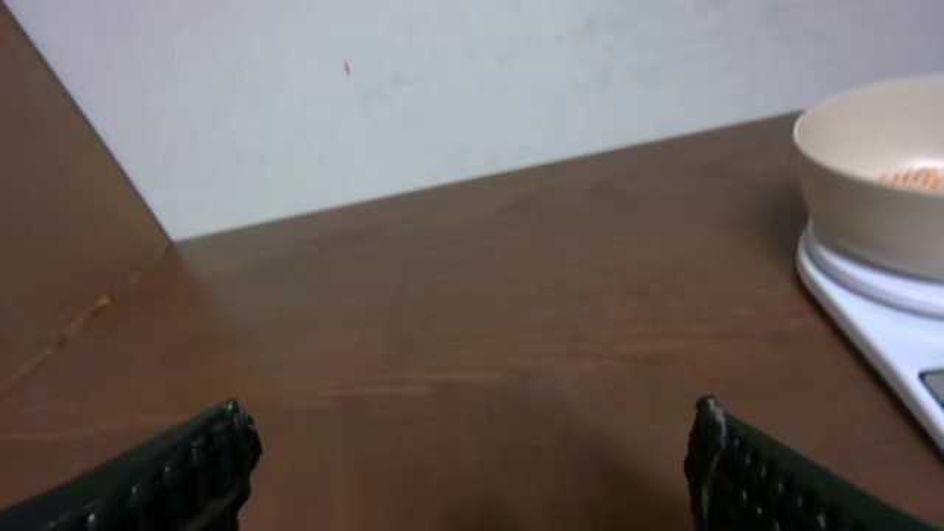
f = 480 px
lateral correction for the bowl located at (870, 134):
Right
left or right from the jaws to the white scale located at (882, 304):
Right
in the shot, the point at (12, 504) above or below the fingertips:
Below
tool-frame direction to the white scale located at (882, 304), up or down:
Down
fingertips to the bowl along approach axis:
26.3 centimetres
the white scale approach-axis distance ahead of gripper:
16.0 centimetres
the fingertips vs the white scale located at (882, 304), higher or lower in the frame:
Lower
